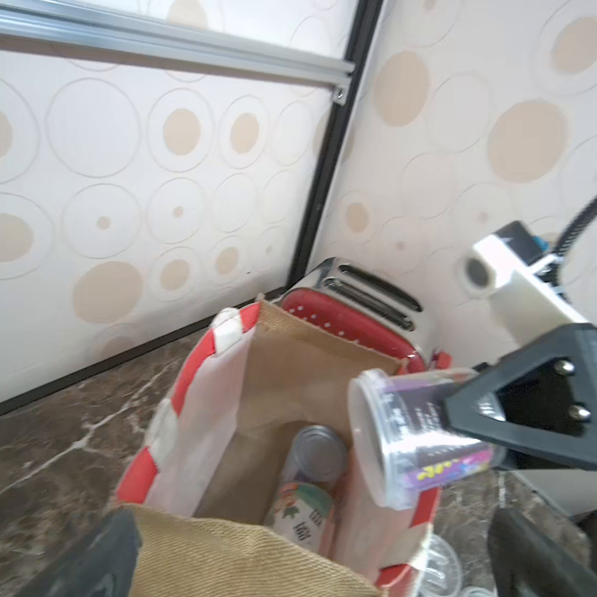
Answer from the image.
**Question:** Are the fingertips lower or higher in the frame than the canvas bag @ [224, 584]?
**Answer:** The fingertips are higher in the frame.

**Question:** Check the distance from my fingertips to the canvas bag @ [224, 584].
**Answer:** The canvas bag is located 0.220 m from the end effector's fingertips.

